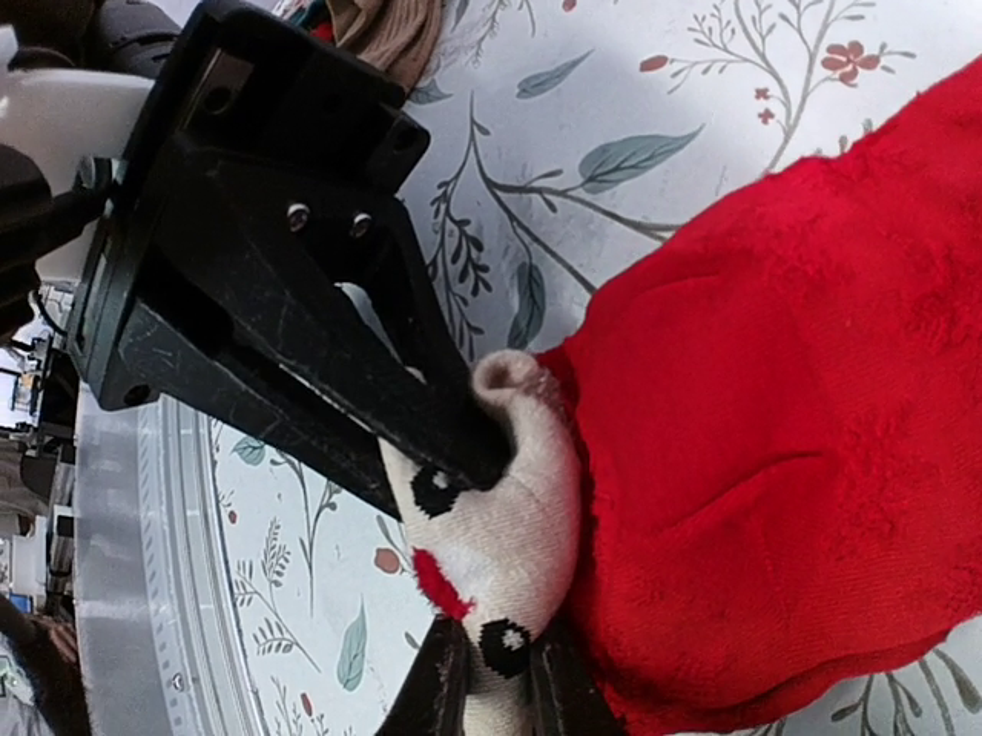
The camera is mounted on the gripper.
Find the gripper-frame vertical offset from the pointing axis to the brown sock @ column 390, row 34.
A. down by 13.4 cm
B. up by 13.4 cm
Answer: B
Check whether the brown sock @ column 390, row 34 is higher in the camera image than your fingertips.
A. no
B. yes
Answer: B
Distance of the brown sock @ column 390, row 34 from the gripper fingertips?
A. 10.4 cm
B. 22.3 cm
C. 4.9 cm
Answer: B
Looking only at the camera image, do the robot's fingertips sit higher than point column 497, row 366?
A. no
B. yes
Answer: A
